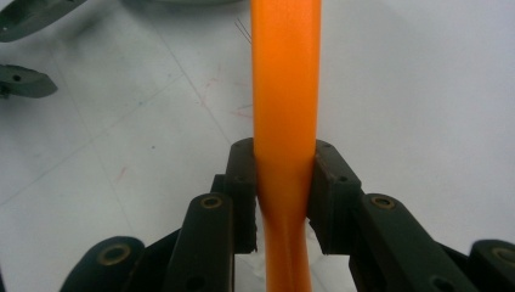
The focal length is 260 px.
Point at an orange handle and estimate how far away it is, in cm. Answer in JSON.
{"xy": [284, 18], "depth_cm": 7.8}
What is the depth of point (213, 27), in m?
0.210
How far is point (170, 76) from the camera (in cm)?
20.8
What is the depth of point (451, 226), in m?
0.144
